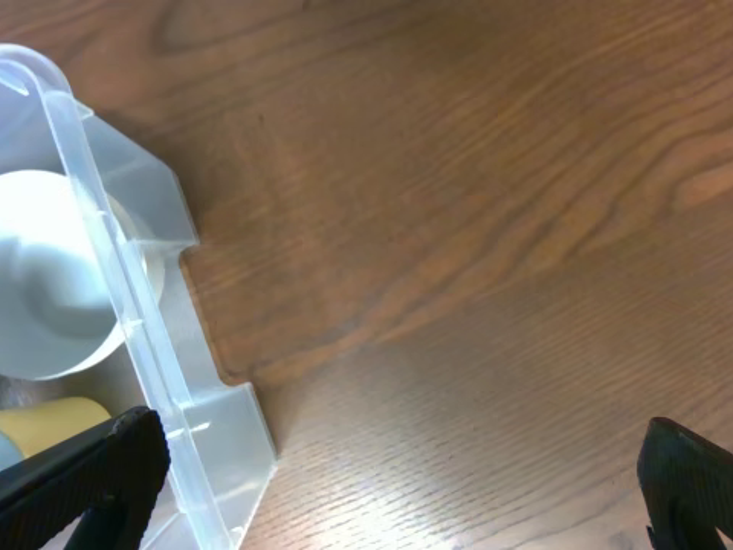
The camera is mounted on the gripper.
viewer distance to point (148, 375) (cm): 22
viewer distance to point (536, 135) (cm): 33
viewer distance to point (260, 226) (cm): 35
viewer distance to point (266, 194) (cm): 35
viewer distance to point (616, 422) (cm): 32
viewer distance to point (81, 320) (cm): 34
